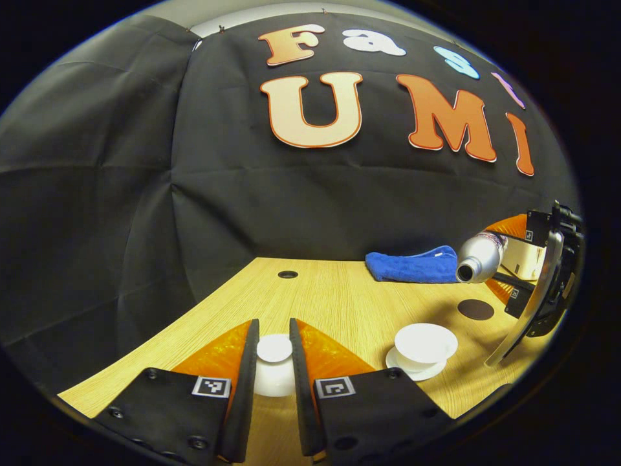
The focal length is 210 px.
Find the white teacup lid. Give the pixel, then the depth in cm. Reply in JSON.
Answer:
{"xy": [273, 369], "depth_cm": 8.8}

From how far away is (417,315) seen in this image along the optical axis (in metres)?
0.351

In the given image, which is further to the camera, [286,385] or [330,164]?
[330,164]

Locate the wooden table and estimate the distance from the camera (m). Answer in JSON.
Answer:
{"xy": [334, 298], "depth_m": 0.456}

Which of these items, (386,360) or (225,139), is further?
(225,139)

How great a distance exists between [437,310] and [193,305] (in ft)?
2.620

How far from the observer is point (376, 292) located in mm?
479

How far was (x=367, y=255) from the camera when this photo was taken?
2.206 feet

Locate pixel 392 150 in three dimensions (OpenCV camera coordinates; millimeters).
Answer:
(262, -281, 555)

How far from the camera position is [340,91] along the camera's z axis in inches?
19.96

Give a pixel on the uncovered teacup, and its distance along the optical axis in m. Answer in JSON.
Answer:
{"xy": [424, 343], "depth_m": 0.197}

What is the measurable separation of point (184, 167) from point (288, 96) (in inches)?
17.39

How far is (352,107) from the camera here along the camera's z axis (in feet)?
1.715

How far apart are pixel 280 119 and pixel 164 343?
2.338 ft

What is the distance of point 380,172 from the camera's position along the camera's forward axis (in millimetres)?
584

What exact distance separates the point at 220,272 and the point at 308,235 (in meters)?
0.349

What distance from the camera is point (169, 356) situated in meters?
0.184

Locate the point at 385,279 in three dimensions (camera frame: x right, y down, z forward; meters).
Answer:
(0.214, 0.143, 0.542)

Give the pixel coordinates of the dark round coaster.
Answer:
(475, 309)

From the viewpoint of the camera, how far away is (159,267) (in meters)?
0.494

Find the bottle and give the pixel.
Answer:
(478, 257)

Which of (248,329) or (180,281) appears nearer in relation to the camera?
(248,329)

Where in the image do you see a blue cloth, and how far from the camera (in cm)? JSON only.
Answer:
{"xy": [413, 266], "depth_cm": 55.1}
